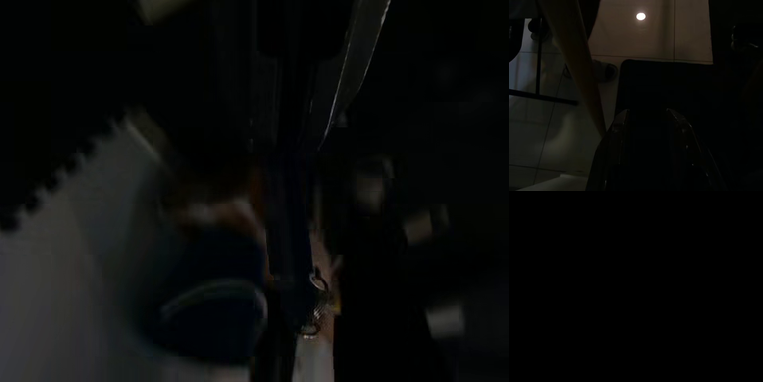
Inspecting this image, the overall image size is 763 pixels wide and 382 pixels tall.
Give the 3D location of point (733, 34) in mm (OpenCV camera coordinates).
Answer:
(437, -275, 700)

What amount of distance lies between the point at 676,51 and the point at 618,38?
309 mm

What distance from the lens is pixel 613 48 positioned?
0.826 meters

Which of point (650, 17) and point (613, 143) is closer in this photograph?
point (613, 143)

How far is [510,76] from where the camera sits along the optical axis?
83.6cm

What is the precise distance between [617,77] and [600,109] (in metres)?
0.371

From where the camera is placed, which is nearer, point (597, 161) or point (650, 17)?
point (597, 161)

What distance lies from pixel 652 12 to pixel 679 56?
1.028 ft

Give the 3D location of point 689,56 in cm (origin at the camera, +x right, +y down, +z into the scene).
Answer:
(26.7, -19.9, 78.5)

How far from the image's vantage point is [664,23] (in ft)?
2.804

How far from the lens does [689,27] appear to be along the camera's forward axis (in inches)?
33.04

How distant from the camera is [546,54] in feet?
2.843

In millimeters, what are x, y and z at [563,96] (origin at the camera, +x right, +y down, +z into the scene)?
(-359, -1, 779)

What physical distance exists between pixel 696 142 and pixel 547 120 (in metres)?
0.808

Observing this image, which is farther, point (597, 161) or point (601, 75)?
point (601, 75)

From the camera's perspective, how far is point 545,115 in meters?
0.751

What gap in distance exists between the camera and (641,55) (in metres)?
0.804

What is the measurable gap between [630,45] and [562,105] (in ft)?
1.505

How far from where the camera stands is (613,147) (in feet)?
0.233

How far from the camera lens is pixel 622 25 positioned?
0.867 metres

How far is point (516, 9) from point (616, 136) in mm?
458
